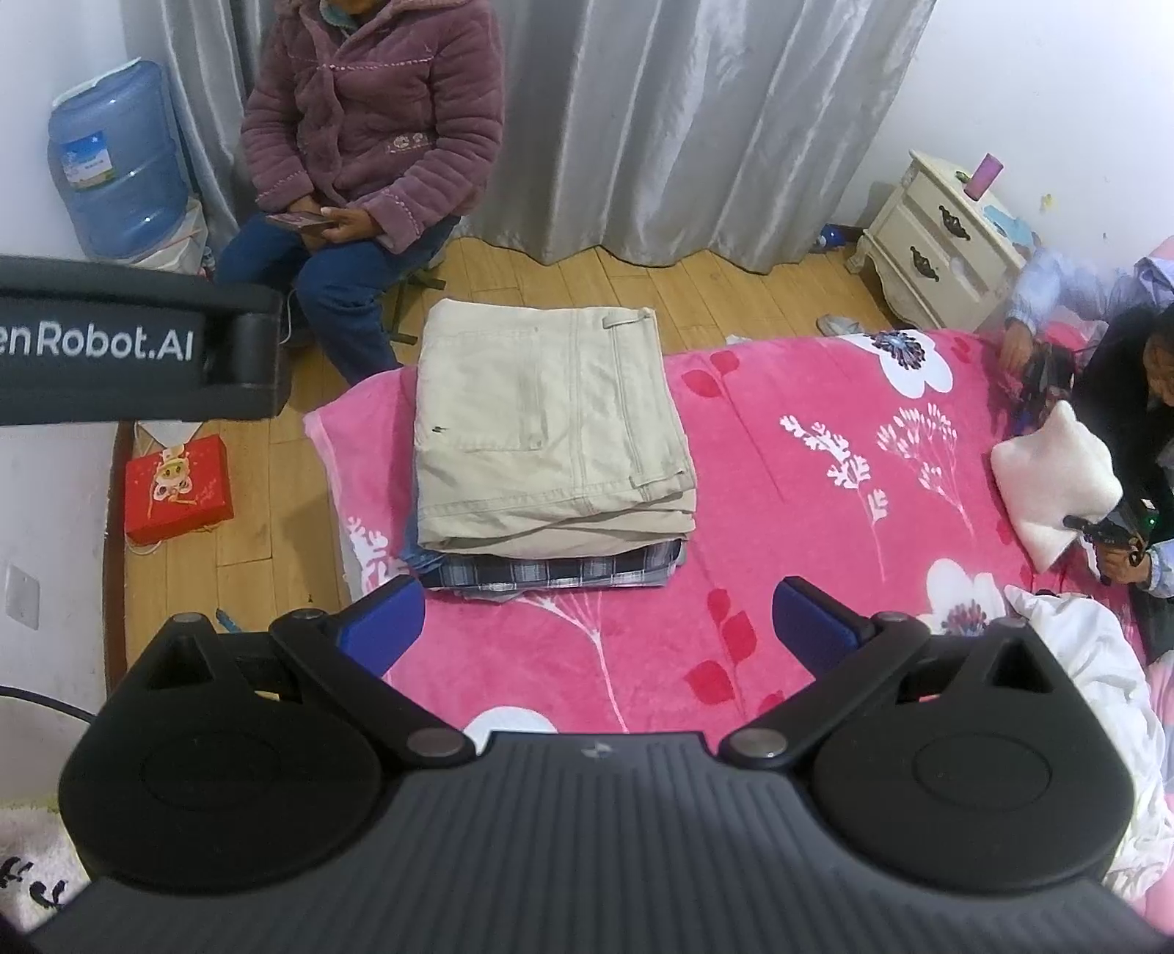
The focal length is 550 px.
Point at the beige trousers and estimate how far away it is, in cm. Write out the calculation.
Pixel: (547, 440)
Edge pixels: (413, 426), (687, 437)
Span in pixels = √((687 − 413)² + (437 − 426)²) = 274 px
Actual span ≈ 23.6 cm
Distance = focal length × actual span / span in pixels = 550 × 23.6 / 274 = 47.4 cm
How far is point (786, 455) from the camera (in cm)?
64.2
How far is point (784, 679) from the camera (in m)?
0.514
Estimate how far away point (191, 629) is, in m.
0.075
